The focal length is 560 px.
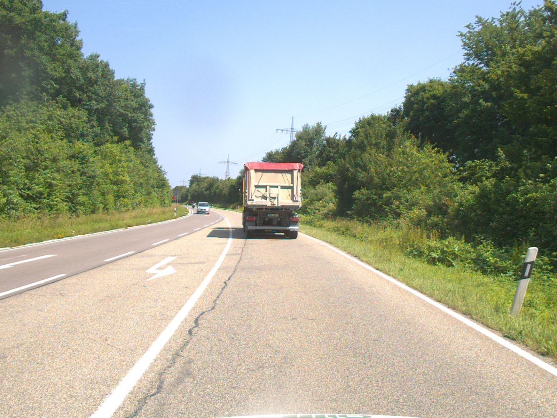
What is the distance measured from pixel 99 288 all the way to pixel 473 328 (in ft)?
21.0

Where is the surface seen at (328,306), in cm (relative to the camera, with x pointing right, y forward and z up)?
(77, 858, -143)

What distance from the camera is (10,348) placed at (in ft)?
19.6

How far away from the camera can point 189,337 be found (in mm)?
6636

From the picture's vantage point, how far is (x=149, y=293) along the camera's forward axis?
9652mm

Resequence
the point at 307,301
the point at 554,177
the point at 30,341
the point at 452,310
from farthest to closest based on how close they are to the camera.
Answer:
the point at 554,177, the point at 307,301, the point at 452,310, the point at 30,341

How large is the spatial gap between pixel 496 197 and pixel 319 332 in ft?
46.9

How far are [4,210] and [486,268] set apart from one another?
75.8 feet

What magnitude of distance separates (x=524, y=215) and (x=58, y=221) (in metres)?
22.3

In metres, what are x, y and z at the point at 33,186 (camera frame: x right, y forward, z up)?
(-13.35, 31.17, 1.18)

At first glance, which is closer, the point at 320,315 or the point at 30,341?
the point at 30,341

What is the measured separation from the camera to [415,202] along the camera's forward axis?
1253 inches

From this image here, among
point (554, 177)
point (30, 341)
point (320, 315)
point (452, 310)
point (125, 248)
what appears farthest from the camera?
point (125, 248)

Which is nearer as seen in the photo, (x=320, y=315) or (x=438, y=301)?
(x=320, y=315)

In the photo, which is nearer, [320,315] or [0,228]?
[320,315]

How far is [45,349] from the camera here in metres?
5.90

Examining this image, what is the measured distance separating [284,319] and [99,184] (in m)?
42.2

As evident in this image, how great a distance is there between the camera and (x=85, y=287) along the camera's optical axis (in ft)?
33.8

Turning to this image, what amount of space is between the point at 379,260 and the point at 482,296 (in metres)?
7.34

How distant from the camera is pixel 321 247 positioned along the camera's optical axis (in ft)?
67.3

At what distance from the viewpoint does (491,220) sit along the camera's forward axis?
1991cm

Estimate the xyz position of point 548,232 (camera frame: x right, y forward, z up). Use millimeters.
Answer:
(8059, 16542, -675)

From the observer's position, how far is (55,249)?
709 inches
